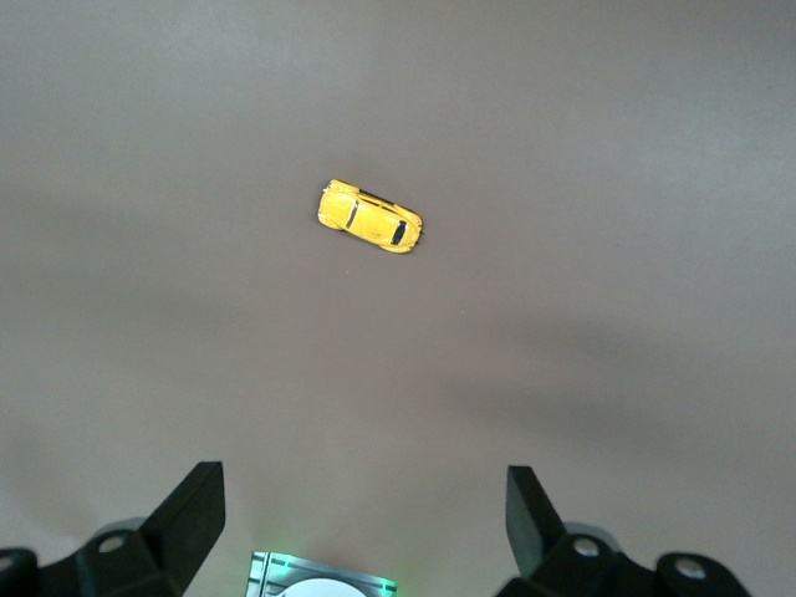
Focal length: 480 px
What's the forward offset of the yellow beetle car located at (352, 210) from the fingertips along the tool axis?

33.2 cm

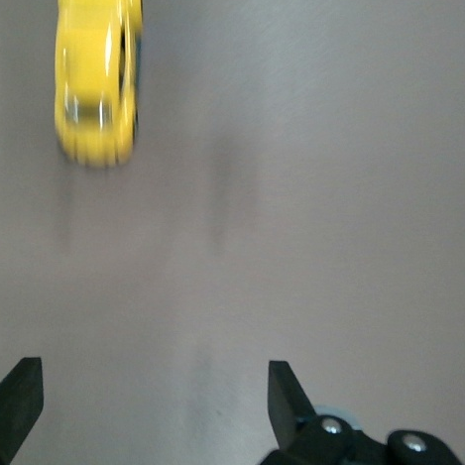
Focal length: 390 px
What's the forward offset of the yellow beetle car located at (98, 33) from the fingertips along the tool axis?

2.9 cm

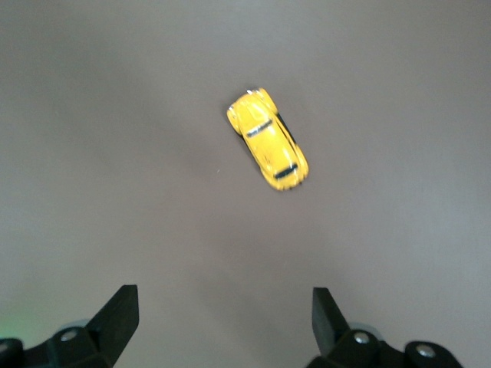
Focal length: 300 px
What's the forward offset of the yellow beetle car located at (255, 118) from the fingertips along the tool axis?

13.9 cm

